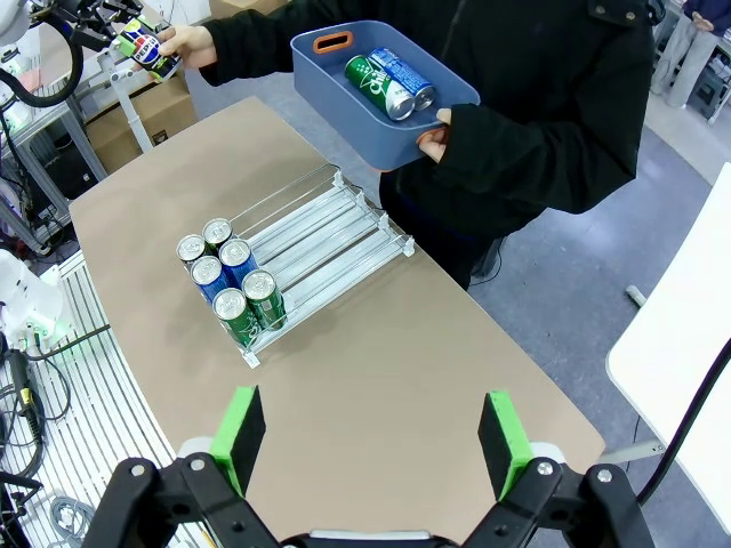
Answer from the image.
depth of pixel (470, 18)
Roughly 52.1 centimetres from the viewpoint.
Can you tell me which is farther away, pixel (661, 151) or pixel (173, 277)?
Pixel (661, 151), it's more distant.
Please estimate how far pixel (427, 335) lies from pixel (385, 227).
About 23.4 centimetres apart.
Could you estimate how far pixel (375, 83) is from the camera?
The camera is 59.4 centimetres from pixel (375, 83).
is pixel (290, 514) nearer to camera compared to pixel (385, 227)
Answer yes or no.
Yes.
